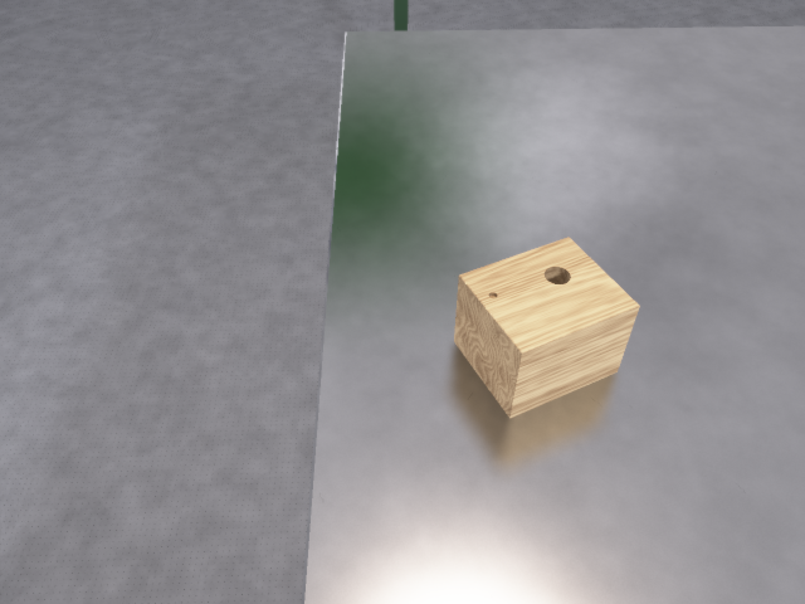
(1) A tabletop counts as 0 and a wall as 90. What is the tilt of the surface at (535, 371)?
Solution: 90 degrees
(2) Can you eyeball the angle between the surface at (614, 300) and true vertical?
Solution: 90 degrees
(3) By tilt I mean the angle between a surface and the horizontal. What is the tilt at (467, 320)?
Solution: 90 degrees
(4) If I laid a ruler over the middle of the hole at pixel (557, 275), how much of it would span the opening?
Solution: 0.018 m
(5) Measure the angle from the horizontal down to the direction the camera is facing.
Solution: 45 degrees
